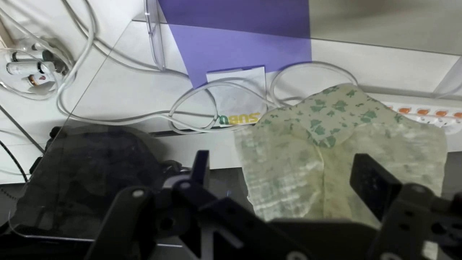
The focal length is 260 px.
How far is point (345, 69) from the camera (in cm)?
55.3
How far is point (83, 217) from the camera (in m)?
0.65
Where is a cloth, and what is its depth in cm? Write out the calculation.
Pixel: (300, 145)
Edge pixels: (237, 147), (445, 160)
Apparent size = √((445 − 237)² + (160 − 147)²) = 208 px
Physical size ≈ 21.3 cm
Depth = focal length × physical size / apparent size = 260 × 21.3 / 208 = 26.6 cm
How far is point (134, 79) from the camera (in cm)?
59.0
